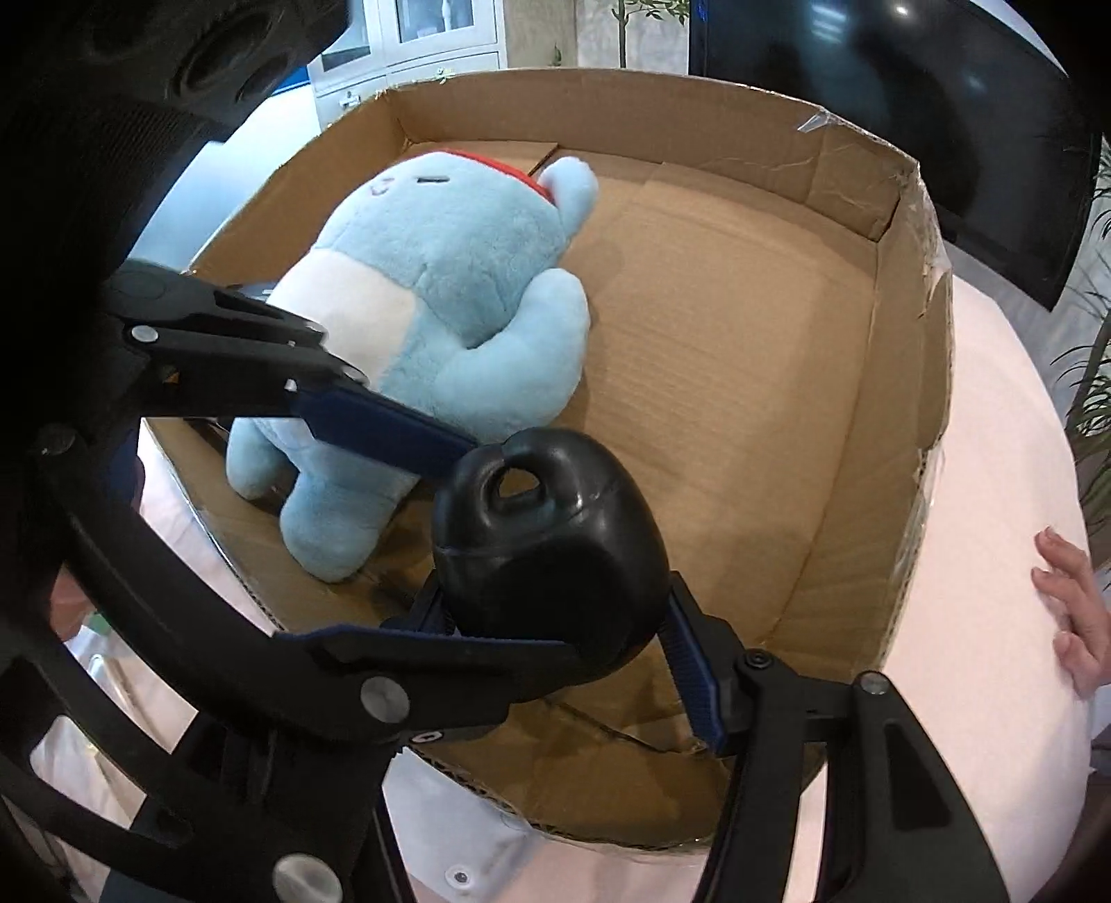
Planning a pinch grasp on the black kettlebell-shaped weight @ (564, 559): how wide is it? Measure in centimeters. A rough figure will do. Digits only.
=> 5
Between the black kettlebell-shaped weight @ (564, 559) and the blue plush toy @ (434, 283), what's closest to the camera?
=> black kettlebell-shaped weight
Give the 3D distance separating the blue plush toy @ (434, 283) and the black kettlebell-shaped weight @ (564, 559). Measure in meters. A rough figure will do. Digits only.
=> 0.12
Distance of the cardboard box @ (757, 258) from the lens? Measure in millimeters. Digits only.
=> 218
